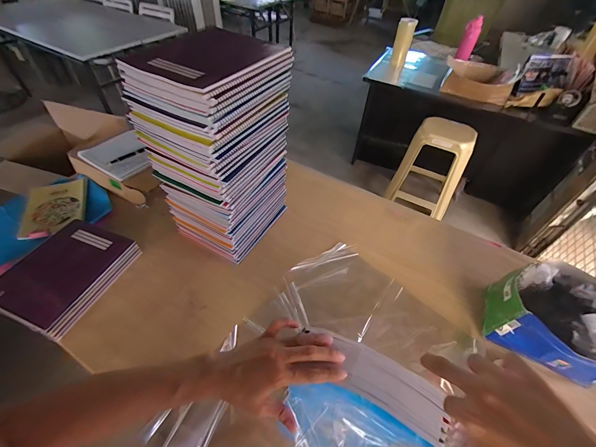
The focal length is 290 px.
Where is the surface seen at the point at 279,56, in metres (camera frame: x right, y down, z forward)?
(-0.036, -0.328, 0.562)

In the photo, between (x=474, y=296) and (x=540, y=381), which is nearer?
(x=540, y=381)

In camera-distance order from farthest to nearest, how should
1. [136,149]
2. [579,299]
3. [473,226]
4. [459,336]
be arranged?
[473,226] > [136,149] > [459,336] > [579,299]

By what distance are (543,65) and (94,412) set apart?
280.0 cm

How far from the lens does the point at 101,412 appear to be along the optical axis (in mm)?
304

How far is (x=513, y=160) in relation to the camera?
226.2cm

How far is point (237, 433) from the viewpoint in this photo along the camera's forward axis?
747 millimetres

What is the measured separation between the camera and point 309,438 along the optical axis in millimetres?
529

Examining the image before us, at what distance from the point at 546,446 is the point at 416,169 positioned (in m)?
2.547

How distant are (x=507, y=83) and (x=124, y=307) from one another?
2.402m

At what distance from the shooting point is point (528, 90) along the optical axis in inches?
77.23

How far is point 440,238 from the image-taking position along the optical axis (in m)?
0.896

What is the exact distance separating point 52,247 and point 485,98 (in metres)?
2.433

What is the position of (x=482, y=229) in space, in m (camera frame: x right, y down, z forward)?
(1.478, 0.044, 2.296)

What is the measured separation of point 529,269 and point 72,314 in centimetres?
106.8

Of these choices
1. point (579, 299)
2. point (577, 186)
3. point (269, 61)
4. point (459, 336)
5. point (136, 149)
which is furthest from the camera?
point (577, 186)

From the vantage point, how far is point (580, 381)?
0.602m

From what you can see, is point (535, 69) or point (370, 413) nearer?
point (370, 413)

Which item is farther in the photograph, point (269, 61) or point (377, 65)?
point (377, 65)

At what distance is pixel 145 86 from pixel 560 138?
2.529m

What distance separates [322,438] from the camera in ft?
1.737

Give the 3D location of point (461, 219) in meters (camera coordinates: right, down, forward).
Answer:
(1.354, -0.034, 2.374)

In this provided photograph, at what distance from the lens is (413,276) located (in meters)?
0.844
